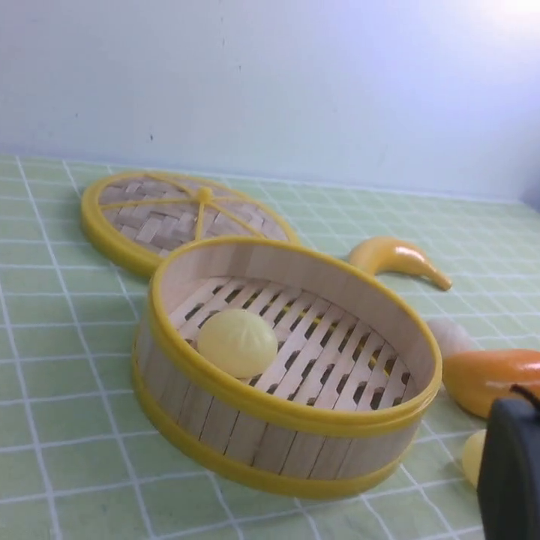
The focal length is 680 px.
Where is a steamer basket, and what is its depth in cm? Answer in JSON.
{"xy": [300, 430], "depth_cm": 39.3}
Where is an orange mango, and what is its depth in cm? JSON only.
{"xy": [480, 372], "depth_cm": 53.1}
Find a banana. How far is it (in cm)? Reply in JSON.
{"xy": [383, 253], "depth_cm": 70.2}
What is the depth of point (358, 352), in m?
0.53
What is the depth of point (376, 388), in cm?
49.0
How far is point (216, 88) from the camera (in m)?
0.78
